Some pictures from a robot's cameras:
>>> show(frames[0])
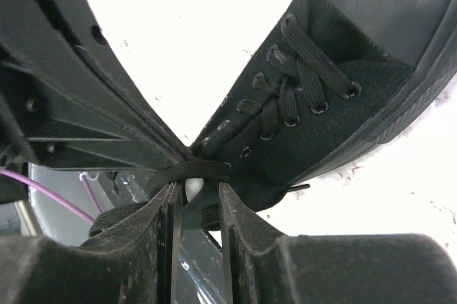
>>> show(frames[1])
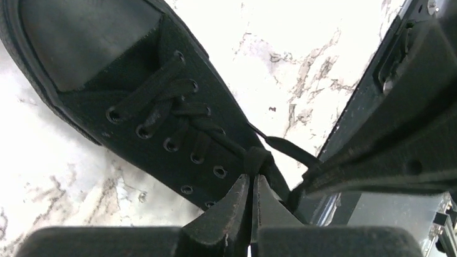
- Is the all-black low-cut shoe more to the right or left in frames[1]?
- Left.
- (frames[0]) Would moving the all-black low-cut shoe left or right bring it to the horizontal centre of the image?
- Left.
